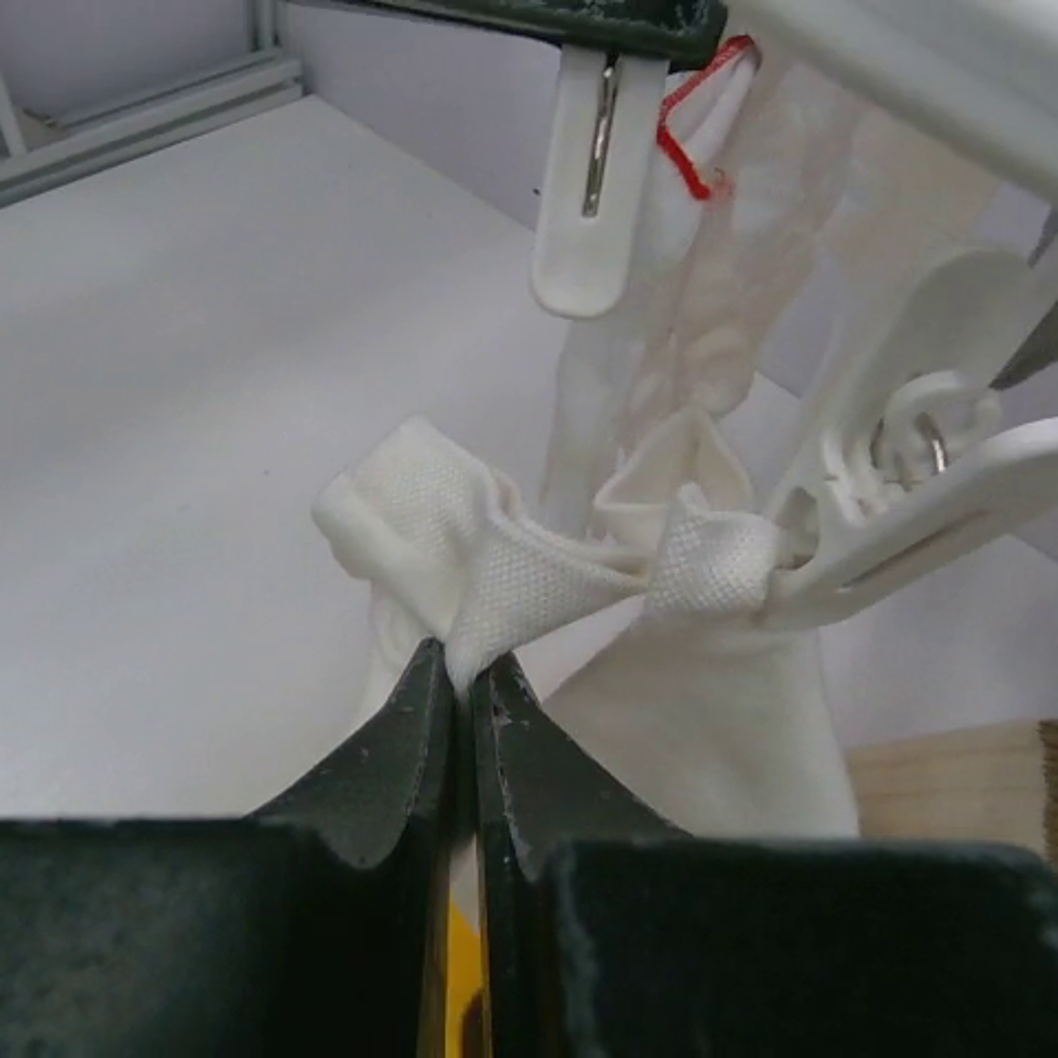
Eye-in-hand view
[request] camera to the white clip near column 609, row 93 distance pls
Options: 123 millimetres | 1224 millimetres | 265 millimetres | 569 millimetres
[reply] 123 millimetres
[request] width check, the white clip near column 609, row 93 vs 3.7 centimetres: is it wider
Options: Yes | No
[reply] No
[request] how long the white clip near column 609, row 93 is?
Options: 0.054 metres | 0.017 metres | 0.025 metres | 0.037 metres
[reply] 0.037 metres
